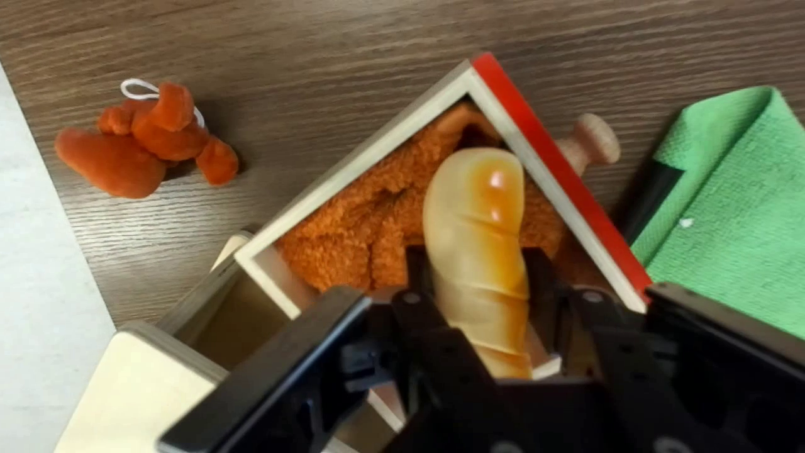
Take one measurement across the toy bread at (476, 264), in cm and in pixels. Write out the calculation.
Actual size: about 2.9 cm
Edge pixels: (431, 267), (524, 262)
Apparent size = sqrt((524 - 431)^2 + (267 - 262)^2) = 93 px
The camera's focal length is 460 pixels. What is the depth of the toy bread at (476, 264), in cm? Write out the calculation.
Depth = focal length * actual size / apparent size = 460 * 2.9 / 93 = 14.3 cm
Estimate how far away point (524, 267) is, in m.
0.148
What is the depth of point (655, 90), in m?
0.218
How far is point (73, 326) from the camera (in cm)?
109.4
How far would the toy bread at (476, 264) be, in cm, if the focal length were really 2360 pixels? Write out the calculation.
Depth = focal length * actual size / apparent size = 2360 * 2.9 / 93 = 73.6 cm
